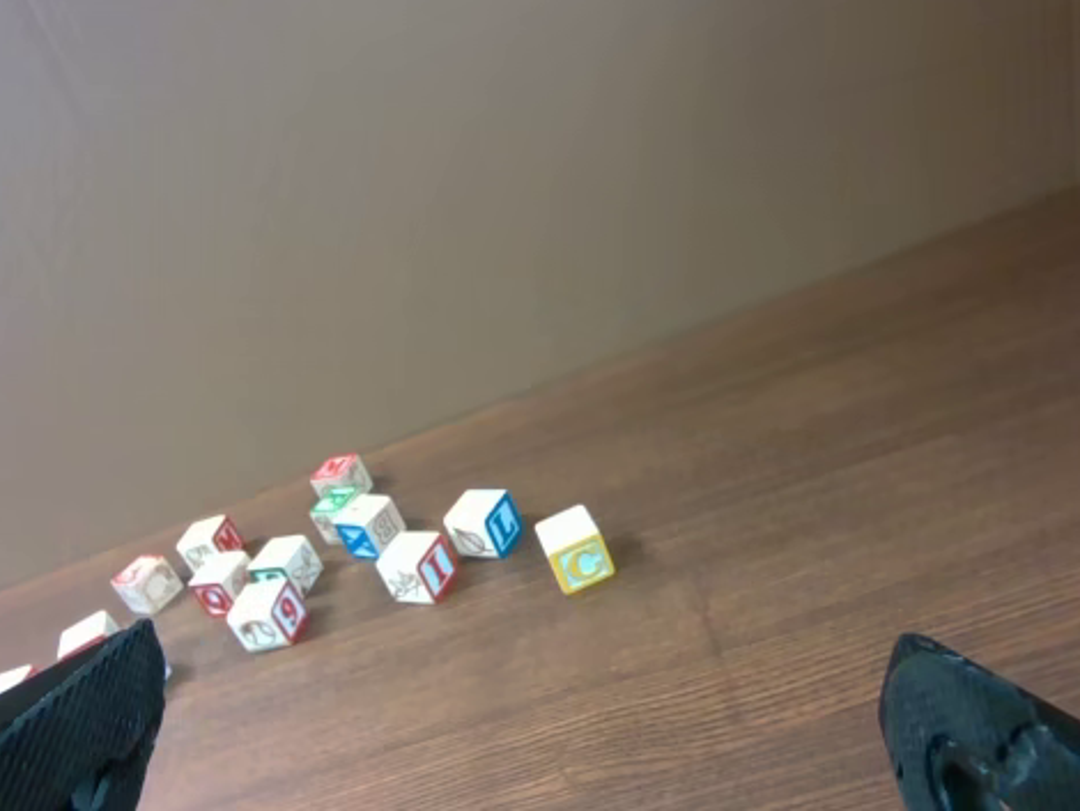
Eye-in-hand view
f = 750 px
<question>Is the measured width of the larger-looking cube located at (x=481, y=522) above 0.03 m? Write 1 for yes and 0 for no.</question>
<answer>1</answer>
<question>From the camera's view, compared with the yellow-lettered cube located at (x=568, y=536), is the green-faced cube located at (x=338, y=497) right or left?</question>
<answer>Left</answer>
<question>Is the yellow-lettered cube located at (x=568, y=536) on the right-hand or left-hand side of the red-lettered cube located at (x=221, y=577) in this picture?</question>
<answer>Right</answer>
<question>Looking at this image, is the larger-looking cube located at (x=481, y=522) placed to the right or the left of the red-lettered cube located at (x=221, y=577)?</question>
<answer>Right</answer>
